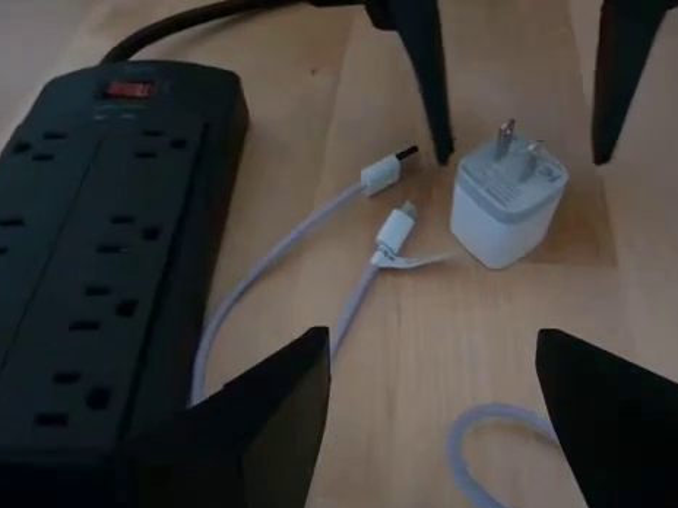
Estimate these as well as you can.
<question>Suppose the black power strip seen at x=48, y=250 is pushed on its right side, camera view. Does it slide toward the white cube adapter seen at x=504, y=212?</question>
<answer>No.</answer>
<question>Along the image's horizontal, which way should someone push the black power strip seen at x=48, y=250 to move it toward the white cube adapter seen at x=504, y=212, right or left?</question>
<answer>Right.</answer>
